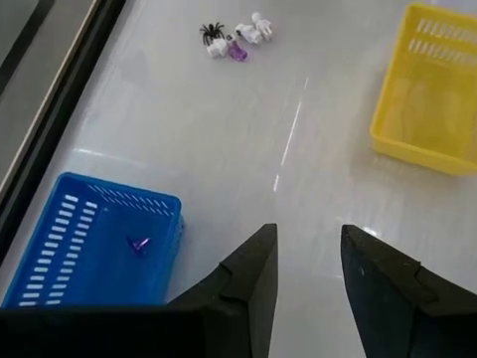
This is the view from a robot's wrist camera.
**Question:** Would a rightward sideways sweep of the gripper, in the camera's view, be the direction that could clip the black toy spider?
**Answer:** no

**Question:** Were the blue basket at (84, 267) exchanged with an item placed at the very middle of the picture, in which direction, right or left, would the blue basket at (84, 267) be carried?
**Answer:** right

